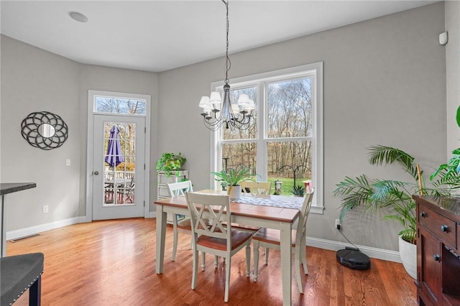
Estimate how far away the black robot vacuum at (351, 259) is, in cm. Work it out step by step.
Edges: (336, 253), (370, 263)
Real span: about 40.4 cm
Span in the image = sqrt((370 - 336)^2 + (263 - 253)^2) = 35 px
Focal length: about 220 px
Depth = focal length * real span / span in the image = 220 * 40.4 / 35 = 253.9 cm
